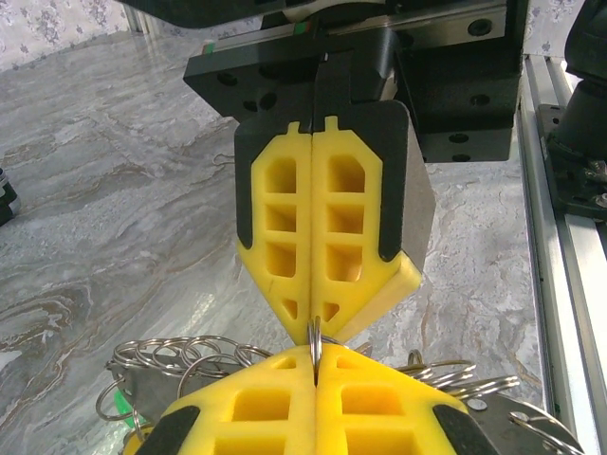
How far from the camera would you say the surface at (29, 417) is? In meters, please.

Roughly 0.189 m.

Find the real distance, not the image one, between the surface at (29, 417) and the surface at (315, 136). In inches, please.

About 8.2 in.

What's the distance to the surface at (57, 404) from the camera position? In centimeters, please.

The depth is 19.4 cm.

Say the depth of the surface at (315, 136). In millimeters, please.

Maybe 101 mm.

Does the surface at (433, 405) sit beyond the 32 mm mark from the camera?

Yes

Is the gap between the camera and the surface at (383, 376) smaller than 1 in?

No

